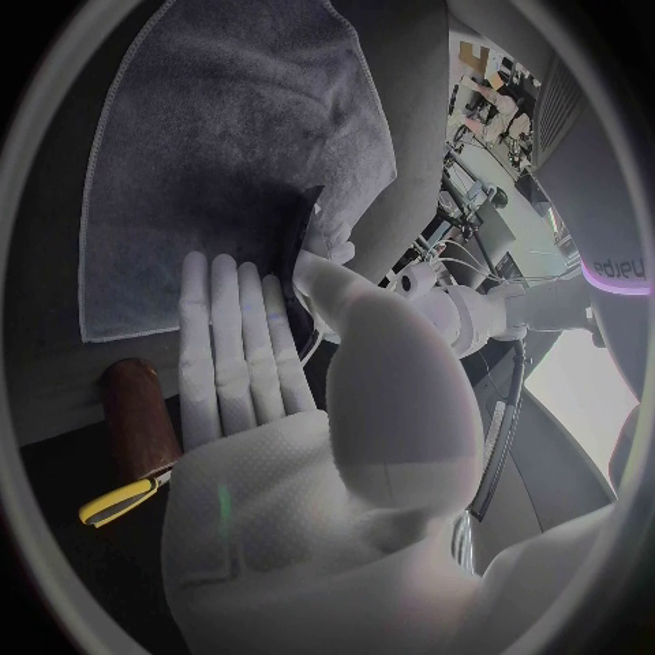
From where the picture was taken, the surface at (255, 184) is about 0.14 m away.
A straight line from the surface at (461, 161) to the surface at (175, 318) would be 1.78 m long.
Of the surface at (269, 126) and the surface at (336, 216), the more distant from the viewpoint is the surface at (336, 216).
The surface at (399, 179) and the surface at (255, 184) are 0.27 m apart.
